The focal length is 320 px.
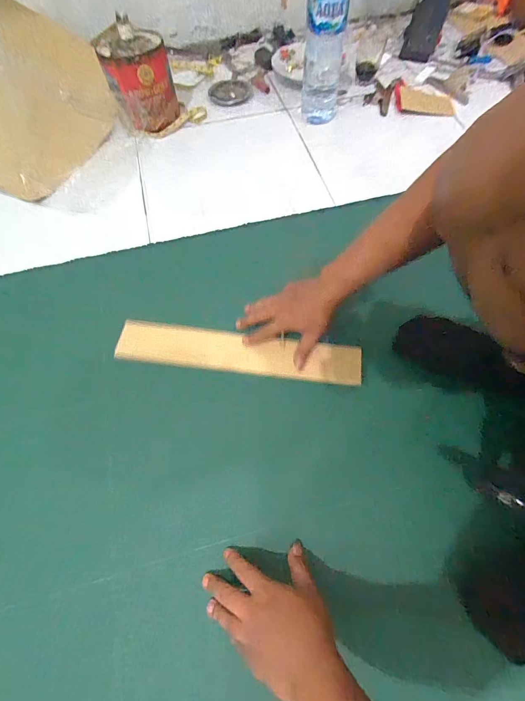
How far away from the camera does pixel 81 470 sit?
578 millimetres

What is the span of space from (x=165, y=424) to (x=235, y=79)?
3.096 feet

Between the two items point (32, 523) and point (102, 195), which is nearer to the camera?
point (32, 523)

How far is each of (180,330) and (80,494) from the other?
1.126ft

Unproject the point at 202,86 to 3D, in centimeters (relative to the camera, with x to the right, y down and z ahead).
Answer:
(-15.9, -70.0, 83.6)

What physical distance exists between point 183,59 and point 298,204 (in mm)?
500

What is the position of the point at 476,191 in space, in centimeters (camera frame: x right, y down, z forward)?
(22.0, -16.3, 32.2)

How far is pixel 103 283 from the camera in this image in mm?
636

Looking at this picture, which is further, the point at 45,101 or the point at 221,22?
the point at 221,22

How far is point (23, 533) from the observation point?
0.52 meters

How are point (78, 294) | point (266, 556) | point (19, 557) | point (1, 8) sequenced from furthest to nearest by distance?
point (1, 8), point (78, 294), point (19, 557), point (266, 556)

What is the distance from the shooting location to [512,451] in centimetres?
43.0

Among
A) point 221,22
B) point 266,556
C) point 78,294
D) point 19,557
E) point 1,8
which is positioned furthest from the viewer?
point 221,22

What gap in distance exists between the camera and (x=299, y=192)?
100.5 centimetres

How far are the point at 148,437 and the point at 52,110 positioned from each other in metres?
0.85

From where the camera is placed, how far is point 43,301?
1.978 ft

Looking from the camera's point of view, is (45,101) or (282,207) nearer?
(45,101)

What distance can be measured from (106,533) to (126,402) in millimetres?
234

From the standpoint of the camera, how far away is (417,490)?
0.46m

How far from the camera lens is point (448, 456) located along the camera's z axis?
1.508 ft

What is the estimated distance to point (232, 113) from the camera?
0.81 metres

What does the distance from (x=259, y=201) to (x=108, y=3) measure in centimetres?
62.4

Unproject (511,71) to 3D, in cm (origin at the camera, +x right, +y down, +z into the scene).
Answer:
(68.3, -76.3, 85.4)
